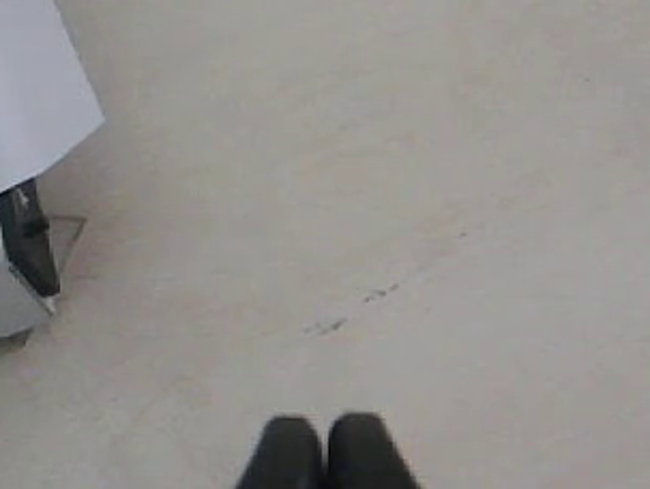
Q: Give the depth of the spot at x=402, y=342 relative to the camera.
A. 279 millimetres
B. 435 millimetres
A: A. 279 millimetres
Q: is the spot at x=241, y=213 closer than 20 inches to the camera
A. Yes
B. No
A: A. Yes
